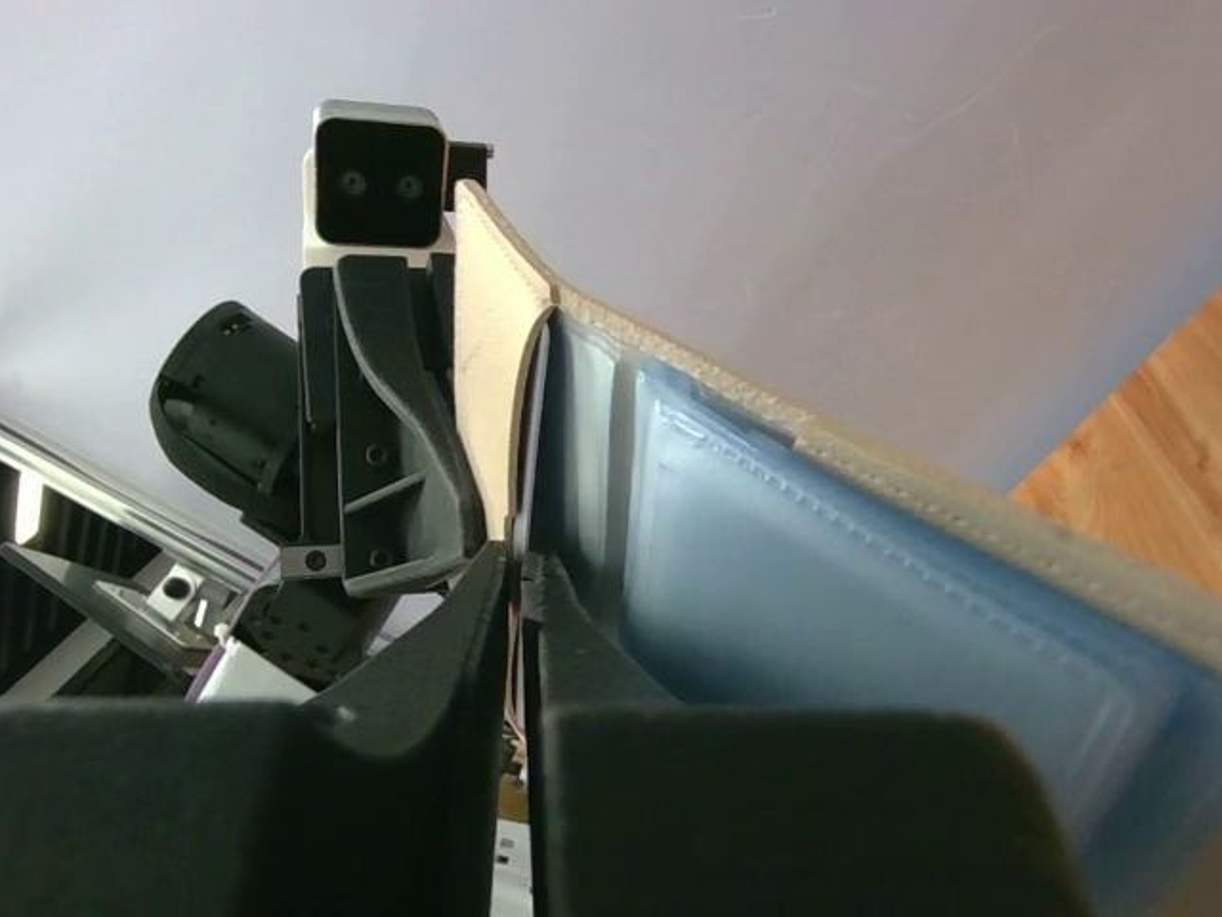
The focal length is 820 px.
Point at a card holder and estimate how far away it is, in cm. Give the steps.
Location: (808, 600)
Edge pixels: (628, 506), (1216, 832)
Span in the image = √((1216 - 628)² + (832 - 506)²) = 672 px
Real span ≈ 7.1 cm
Depth = focal length · real span / span in the image = 820 · 7.1 / 672 = 8.7 cm
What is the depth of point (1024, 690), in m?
0.069
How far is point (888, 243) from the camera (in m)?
0.559
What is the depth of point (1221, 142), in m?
0.481
